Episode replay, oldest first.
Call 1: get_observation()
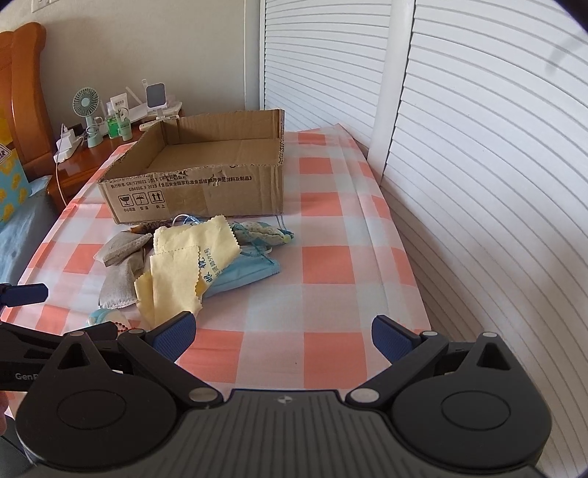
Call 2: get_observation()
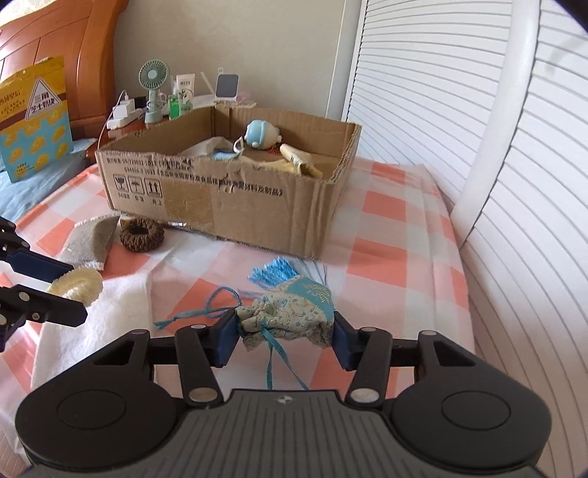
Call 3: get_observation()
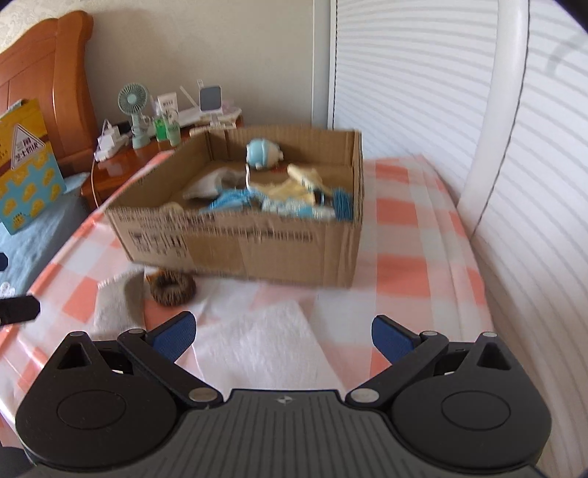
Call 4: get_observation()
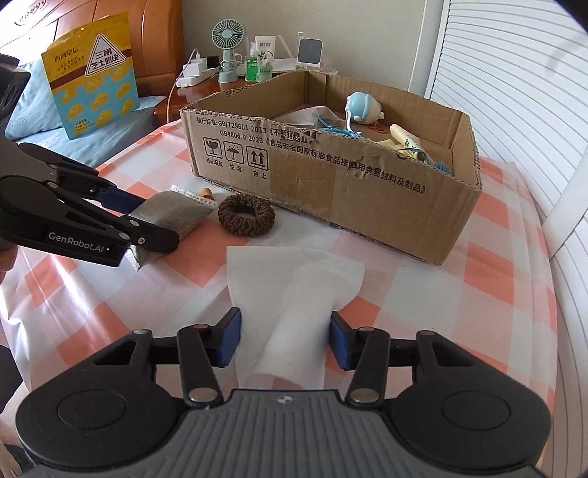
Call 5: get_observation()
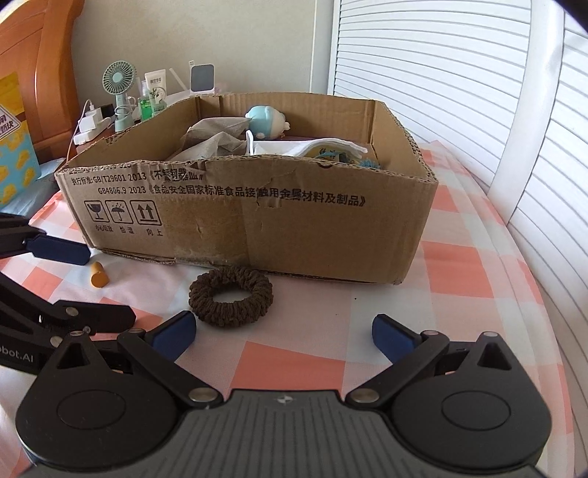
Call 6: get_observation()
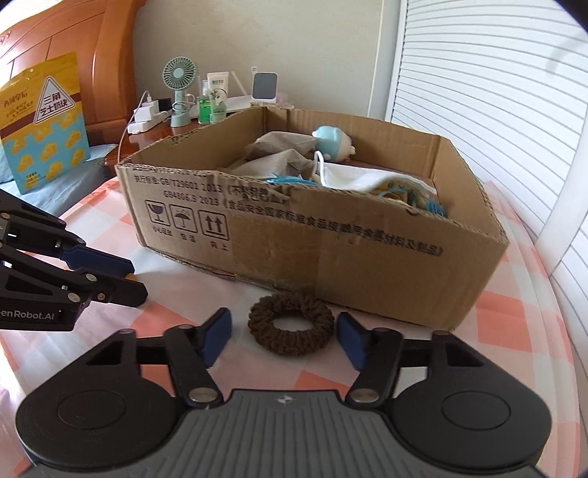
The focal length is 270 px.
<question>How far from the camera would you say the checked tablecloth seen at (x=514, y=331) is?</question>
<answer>0.150 meters.</answer>
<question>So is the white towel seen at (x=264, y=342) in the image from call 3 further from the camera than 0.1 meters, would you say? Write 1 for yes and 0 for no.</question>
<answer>1</answer>
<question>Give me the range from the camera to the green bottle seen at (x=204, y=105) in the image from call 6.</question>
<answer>0.652 meters.</answer>
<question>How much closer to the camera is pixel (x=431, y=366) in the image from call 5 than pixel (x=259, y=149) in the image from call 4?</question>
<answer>0.133 meters.</answer>
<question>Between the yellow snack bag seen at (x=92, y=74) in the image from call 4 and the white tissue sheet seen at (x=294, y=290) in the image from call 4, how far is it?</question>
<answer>0.762 meters.</answer>
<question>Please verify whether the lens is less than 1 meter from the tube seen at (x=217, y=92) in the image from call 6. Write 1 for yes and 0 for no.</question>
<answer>1</answer>
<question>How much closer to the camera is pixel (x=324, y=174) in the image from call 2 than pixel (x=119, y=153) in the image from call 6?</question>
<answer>0.202 meters.</answer>
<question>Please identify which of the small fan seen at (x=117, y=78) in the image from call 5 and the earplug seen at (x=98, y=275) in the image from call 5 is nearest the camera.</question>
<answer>The earplug.</answer>
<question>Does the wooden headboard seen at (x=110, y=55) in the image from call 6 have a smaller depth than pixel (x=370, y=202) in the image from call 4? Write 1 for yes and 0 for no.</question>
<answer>0</answer>
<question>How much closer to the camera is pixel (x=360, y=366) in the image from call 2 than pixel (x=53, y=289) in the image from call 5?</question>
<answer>0.092 meters.</answer>
